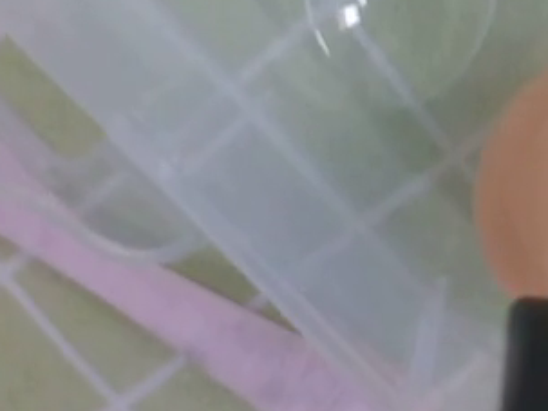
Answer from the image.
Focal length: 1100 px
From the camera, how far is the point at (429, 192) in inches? 9 inches
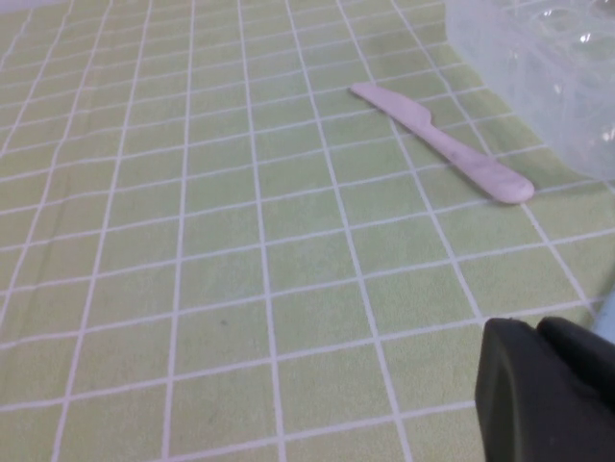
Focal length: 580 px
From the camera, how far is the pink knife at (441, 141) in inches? 15 inches
